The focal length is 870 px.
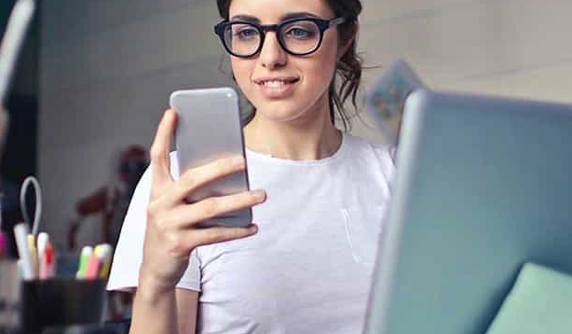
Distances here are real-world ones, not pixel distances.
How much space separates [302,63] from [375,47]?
5.66 ft

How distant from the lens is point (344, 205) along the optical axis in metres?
1.51

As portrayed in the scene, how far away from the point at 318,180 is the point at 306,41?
249 millimetres

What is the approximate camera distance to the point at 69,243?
150 inches

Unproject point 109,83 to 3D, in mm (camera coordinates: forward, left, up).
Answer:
(3938, 809, 382)

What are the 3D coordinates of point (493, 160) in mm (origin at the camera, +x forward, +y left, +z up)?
(676, -159, 6)

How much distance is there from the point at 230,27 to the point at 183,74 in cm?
226

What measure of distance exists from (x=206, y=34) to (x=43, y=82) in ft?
3.45

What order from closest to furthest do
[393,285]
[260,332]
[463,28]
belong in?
[393,285] → [260,332] → [463,28]

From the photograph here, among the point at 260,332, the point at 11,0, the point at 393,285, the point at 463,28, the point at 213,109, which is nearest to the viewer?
the point at 393,285

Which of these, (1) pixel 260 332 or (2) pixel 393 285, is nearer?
(2) pixel 393 285

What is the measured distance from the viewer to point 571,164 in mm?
729

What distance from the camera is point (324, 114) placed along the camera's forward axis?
5.28 feet

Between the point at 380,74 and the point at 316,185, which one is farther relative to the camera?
the point at 380,74

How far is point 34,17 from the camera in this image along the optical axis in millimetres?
4206

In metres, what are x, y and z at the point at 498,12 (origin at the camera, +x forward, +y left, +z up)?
(2.81, -0.69, 0.50)

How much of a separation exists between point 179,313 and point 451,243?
785 mm

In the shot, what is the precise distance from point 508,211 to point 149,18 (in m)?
3.31

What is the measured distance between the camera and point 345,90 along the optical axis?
2028mm

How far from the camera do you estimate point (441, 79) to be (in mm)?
2943

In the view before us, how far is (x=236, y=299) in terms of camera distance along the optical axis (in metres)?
1.40

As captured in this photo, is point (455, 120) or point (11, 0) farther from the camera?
point (11, 0)

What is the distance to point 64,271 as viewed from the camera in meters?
2.86
